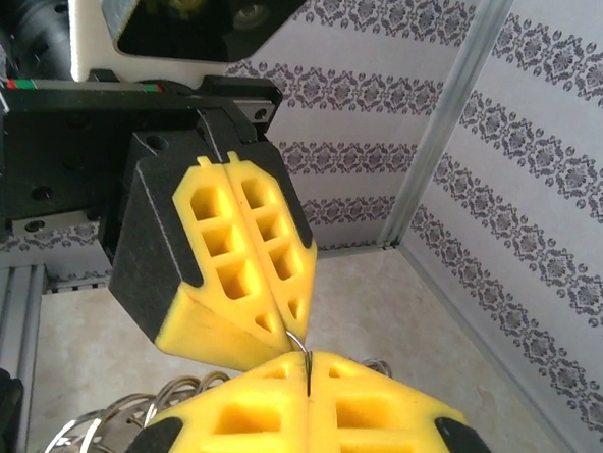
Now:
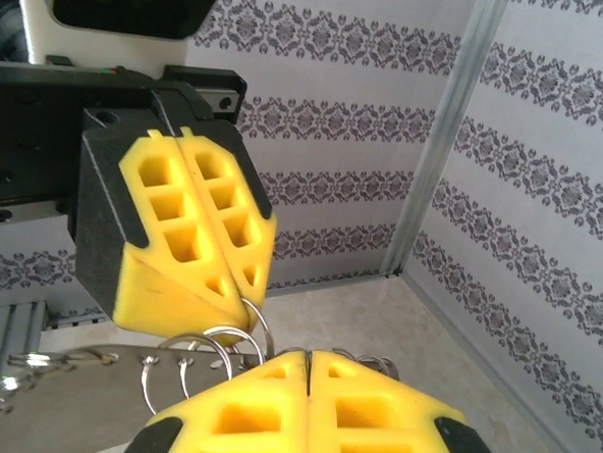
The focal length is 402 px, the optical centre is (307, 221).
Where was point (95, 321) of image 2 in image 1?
[95, 286]
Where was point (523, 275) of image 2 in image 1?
[519, 254]
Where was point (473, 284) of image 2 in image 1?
[469, 259]
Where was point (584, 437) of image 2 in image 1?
[565, 408]
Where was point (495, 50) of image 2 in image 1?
[510, 22]
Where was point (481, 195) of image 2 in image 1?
[484, 172]
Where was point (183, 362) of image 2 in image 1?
moved
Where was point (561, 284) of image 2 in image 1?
[557, 264]
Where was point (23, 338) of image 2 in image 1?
[24, 300]
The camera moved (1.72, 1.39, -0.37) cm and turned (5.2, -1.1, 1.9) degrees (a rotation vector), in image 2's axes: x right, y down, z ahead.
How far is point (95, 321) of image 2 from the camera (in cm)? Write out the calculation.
In image 1: (95, 286)
Lens distortion: small
Without the rotation = (95, 286) rotated by (-5.2, 1.1, -1.9) degrees = (104, 330)
Parallax in x = 104 - 95 = 9 px, too small to triangulate
Estimated depth: about 68.8 cm
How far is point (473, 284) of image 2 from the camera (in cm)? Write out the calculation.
In image 1: (469, 259)
Lens distortion: small
Without the rotation = (469, 259) rotated by (-5.2, 1.1, -1.9) degrees = (482, 291)
Parallax in x = 482 - 473 = 9 px, too small to triangulate
Estimated depth: about 79.4 cm
